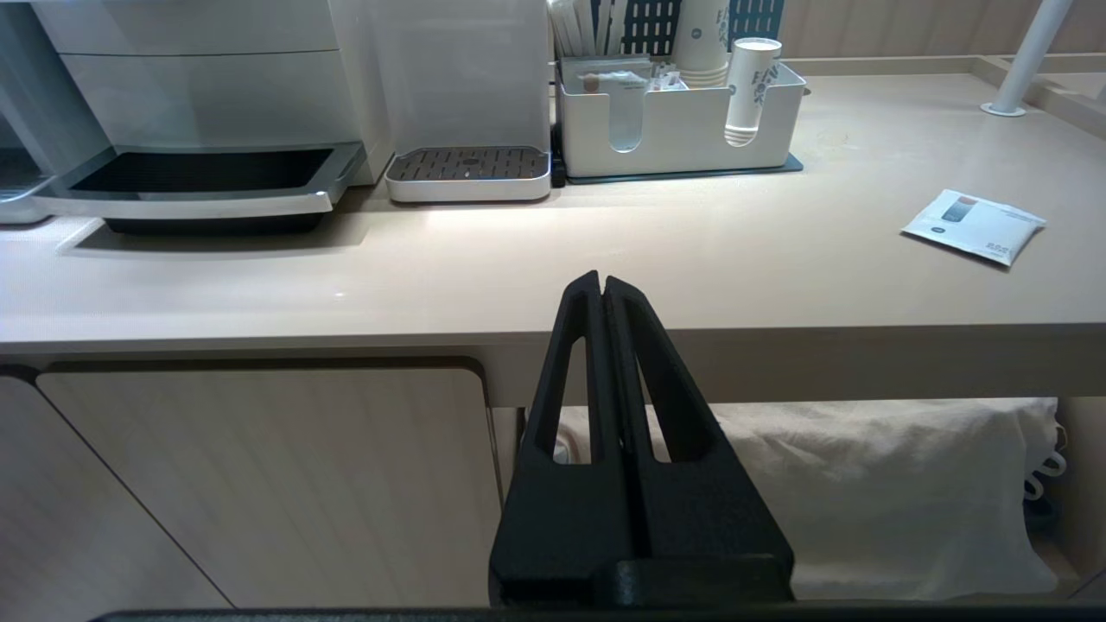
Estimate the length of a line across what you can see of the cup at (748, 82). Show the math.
Physical span ≈ 4.7 cm
Endpoints: (726, 78), (768, 86)
Span in pixels = √((768 − 726)² + (86 − 78)²) = 43 px
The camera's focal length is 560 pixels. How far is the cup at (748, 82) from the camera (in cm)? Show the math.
Depth = focal length × physical span / span in pixels = 560 × 4.7 / 43 = 61.2 cm
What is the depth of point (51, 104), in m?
0.627
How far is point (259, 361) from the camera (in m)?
0.494
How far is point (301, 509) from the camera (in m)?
0.632
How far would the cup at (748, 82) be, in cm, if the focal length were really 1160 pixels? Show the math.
Depth = focal length × physical span / span in pixels = 1160 × 4.7 / 43 = 126.8 cm
